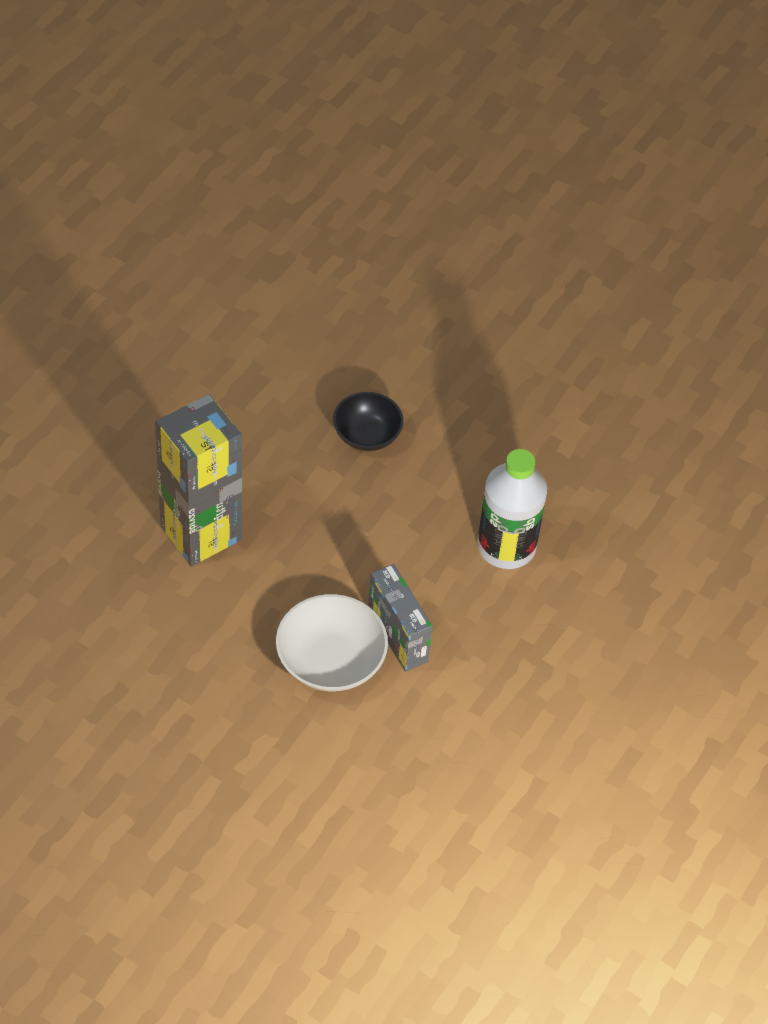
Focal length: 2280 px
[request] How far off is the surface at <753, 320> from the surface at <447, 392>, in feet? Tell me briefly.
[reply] Around 1.3 ft.
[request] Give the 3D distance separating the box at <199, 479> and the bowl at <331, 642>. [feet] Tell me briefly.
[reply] Roughly 0.8 ft in a straight line.
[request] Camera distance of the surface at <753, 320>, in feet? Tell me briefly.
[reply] About 8.9 ft.
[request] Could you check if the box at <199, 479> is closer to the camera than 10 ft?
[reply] yes
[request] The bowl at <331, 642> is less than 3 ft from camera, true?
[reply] no
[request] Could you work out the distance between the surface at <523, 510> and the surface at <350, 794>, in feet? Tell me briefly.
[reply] roughly 1.2 ft
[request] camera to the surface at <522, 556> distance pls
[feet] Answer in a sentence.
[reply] The surface at <522, 556> sits about 8.1 ft away.
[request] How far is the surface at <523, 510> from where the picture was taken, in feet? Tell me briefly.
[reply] Roughly 7.9 ft.
